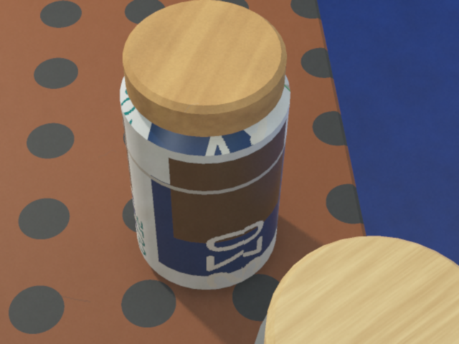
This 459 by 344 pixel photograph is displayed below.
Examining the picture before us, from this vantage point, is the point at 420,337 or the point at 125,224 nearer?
the point at 420,337

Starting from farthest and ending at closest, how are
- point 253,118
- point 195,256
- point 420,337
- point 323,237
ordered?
point 323,237 > point 195,256 > point 253,118 > point 420,337

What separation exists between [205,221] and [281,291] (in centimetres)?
10.8

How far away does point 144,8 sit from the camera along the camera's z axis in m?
0.471

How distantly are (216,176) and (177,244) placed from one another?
47 millimetres

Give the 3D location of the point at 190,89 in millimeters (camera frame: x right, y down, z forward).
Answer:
(-13, -27, 275)

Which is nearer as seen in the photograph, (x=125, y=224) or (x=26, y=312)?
(x=26, y=312)

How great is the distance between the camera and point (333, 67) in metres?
1.357

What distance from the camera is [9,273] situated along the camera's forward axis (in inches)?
14.22

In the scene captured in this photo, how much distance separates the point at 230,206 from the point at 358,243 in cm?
9.7

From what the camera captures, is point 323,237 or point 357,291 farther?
point 323,237

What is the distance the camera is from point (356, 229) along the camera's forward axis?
14.89 inches

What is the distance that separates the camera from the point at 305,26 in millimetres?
463

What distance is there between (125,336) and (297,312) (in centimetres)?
15.5

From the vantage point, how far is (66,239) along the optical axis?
373 mm

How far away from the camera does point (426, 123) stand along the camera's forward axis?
4.210 feet

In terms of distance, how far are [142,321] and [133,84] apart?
0.114 meters

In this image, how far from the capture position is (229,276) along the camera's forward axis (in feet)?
1.134

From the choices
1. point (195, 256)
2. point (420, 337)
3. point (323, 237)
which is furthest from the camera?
point (323, 237)

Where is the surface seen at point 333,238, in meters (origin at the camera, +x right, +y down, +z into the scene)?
(0.046, 0.030, 0.375)

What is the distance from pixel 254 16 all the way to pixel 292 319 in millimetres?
132

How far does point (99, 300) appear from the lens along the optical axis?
35.3 cm

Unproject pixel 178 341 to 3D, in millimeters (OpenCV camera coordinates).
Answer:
(-21, 69, 342)
